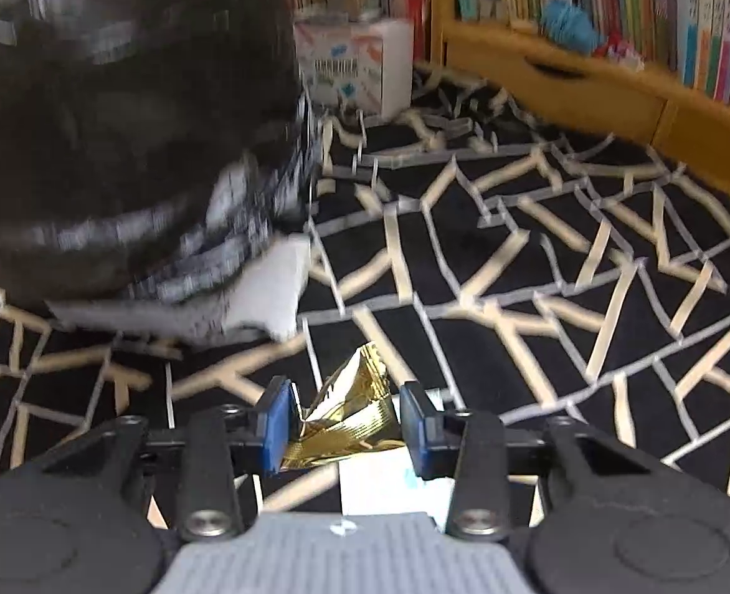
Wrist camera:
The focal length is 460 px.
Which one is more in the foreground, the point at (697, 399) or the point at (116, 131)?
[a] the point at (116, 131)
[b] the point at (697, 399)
[a]
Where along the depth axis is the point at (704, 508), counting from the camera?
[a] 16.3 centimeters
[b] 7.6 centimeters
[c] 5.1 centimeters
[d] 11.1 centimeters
[c]
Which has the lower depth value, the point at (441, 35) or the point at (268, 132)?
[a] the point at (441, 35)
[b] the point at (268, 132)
[b]
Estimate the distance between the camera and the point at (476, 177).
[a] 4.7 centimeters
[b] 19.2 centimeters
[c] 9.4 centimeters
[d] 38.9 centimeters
[d]
